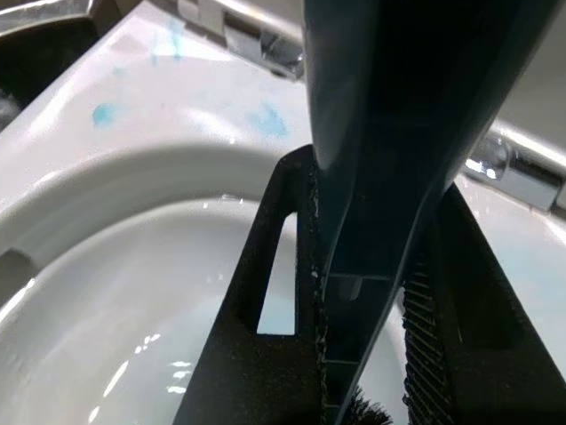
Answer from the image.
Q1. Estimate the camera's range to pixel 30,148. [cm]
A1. Around 36.9 cm.

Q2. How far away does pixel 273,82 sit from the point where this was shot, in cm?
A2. Around 37.6 cm.

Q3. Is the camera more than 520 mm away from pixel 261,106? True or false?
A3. False.

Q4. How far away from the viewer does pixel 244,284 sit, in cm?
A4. Around 9.1 cm.

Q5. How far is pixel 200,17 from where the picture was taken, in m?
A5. Around 0.388 m.

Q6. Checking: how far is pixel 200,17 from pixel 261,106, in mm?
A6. Around 80 mm.

